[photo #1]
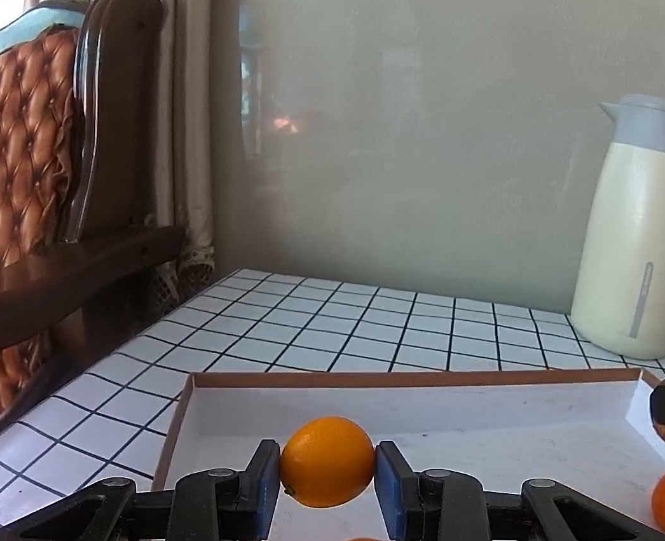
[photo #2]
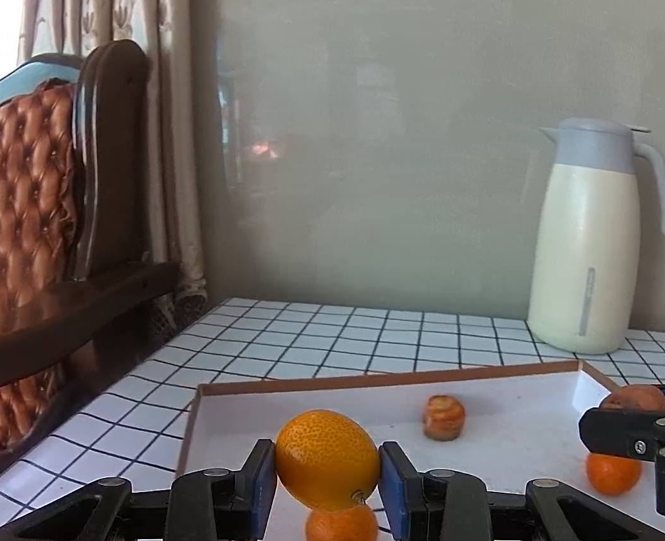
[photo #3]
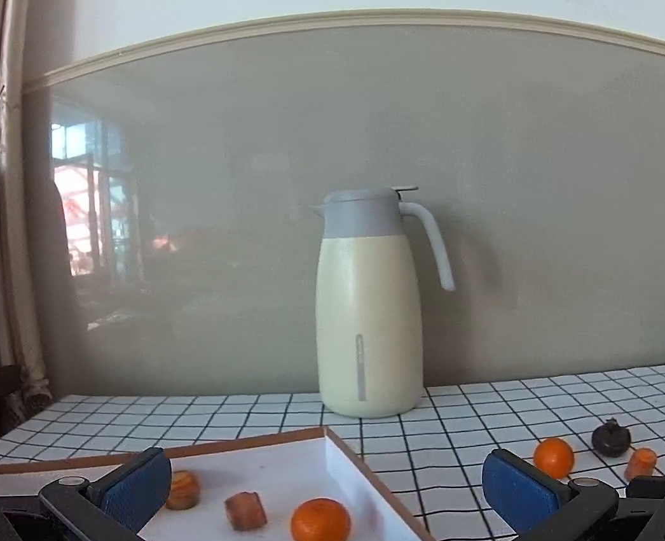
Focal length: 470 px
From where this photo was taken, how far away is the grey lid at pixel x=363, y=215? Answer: 0.559 meters
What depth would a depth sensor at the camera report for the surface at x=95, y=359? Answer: 0.728 meters
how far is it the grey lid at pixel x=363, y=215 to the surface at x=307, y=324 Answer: 0.218 meters
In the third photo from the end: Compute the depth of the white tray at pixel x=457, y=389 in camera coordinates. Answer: 0.296 meters
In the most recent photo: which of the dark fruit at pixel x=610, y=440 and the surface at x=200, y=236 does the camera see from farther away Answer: the surface at x=200, y=236
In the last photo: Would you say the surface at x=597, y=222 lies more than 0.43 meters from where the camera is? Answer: yep
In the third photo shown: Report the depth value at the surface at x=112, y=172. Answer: 0.710 meters
